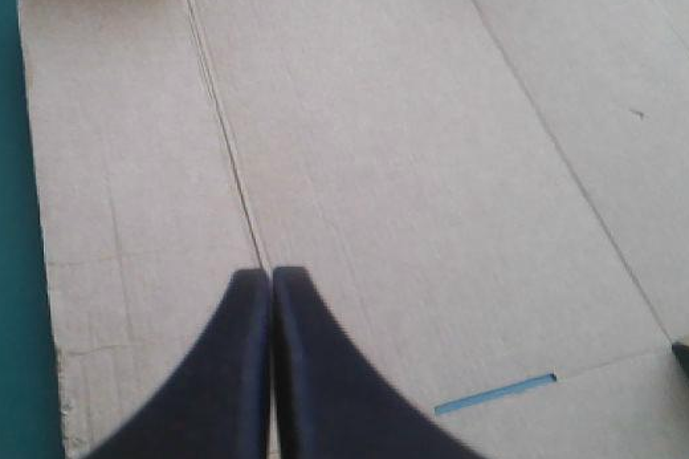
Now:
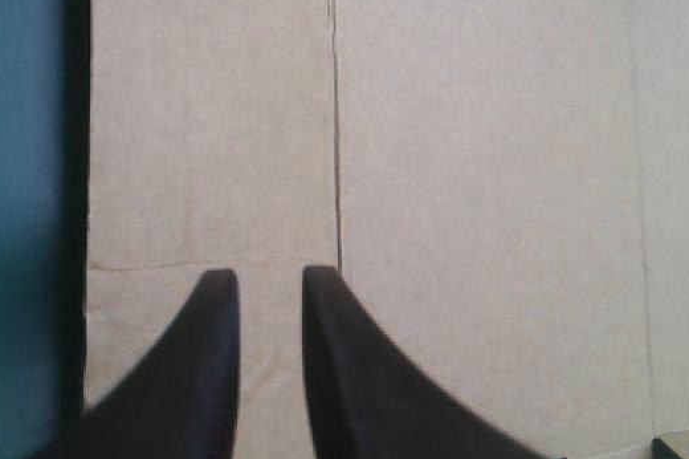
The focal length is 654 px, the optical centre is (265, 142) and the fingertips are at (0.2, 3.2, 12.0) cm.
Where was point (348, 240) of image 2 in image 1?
[259, 229]
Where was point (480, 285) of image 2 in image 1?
[393, 239]
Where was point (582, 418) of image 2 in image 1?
[558, 334]
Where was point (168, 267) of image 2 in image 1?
[105, 260]
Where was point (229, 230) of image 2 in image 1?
[149, 233]
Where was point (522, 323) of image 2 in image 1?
[451, 261]
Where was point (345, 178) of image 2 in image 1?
[246, 190]
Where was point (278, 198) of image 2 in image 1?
[188, 210]
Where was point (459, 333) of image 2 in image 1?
[382, 280]
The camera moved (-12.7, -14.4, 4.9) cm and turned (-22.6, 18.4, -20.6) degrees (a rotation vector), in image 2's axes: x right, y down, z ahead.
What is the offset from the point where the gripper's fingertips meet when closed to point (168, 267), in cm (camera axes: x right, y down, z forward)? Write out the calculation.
Same point in image 1: (105, 260)
Lens distortion: small
Corrected for the turn = (105, 260) rotated by (22.6, -18.4, 20.6) degrees = (-140, -120)
Shift in y = -120 - 267 = -387 px
Pixels from centre = -120 - 142 = -262 px
Depth = (focal length × move down - pixels from centre × move ahead) / shift = (654 × (-14.4) - (-262) × 4.9) / (-387) = (-9417.6 - (-1283.8)) / (-387) = -8133.8 / (-387) = 21.0 cm
Right of the camera = (x - centre x) × depth / focal length = (168 - 265) × 21.0 / 654 = -3.1 cm
Down from the camera = (y - centre y) × depth / focal length = (267 - 142) × 21.0 / 654 = 4.0 cm
From the fingertips = (right, down, depth) - fingertips = (-3.1, 4.0, 21.0) - (0.2, 3.2, 12.0) = (-3.3, 0.8, 9.0) cm
Between the fingers? no
